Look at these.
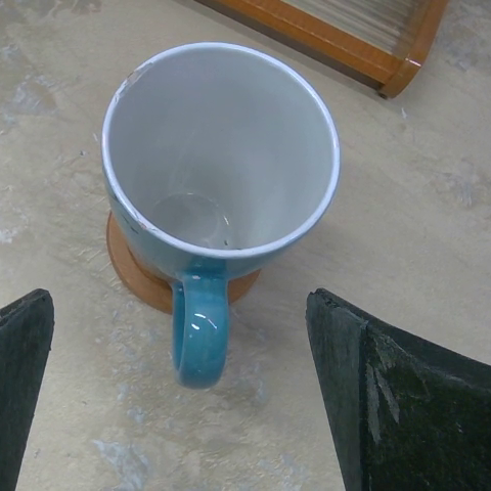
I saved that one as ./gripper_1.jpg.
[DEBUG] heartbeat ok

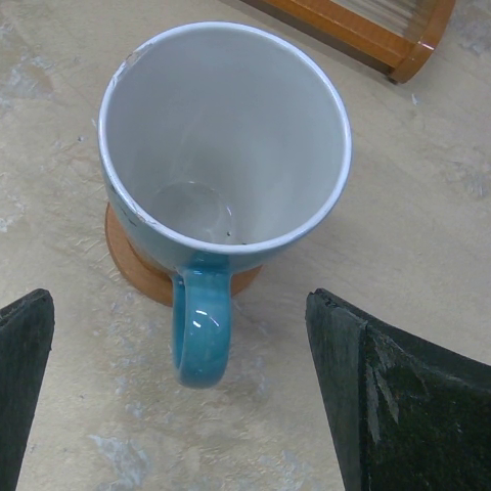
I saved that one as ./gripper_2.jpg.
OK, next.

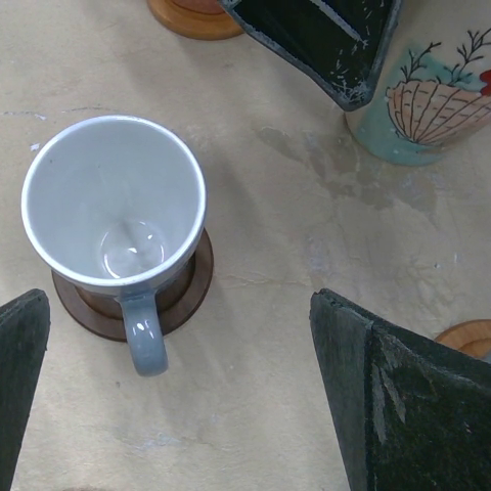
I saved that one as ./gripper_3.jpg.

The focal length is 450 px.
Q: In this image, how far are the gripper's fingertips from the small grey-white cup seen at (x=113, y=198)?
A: 9.1 cm
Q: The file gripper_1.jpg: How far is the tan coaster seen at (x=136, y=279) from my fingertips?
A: 9.1 cm
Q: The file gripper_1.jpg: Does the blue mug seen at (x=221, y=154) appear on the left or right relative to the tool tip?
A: Right
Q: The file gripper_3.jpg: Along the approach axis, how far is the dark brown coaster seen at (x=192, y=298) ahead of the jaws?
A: 5.1 cm
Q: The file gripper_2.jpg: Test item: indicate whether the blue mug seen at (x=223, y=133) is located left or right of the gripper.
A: Right
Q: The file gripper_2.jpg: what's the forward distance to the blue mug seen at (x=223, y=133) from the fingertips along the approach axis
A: 8.0 cm
